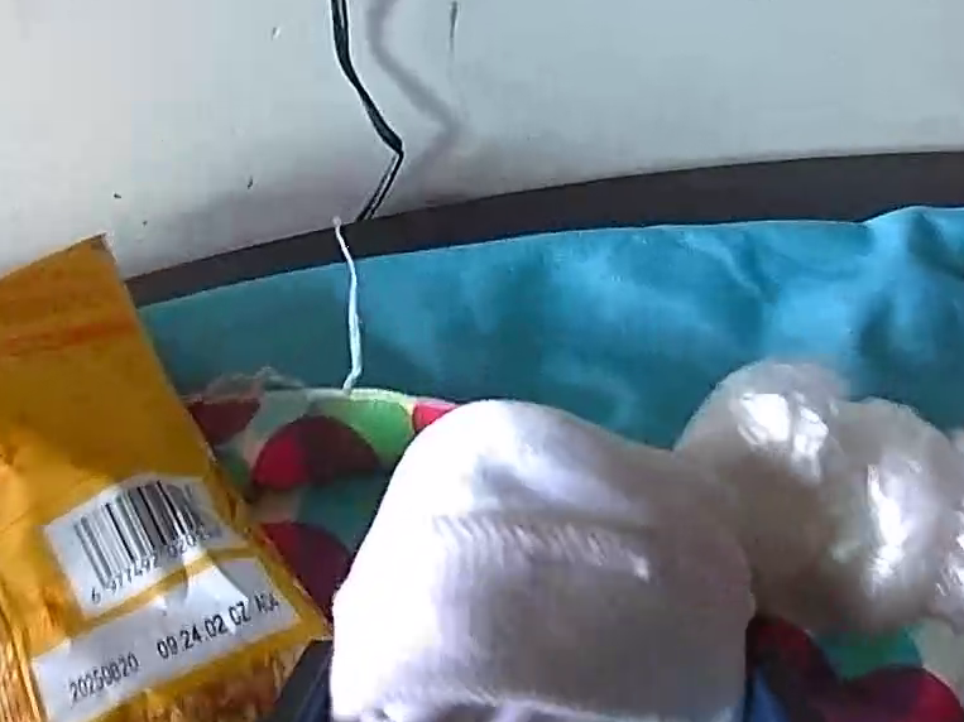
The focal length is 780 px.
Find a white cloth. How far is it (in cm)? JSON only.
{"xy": [545, 598], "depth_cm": 9.3}
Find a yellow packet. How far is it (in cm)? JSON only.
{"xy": [47, 603], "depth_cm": 11.2}
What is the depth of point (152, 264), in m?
0.195
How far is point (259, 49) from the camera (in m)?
0.157
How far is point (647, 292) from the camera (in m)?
0.175
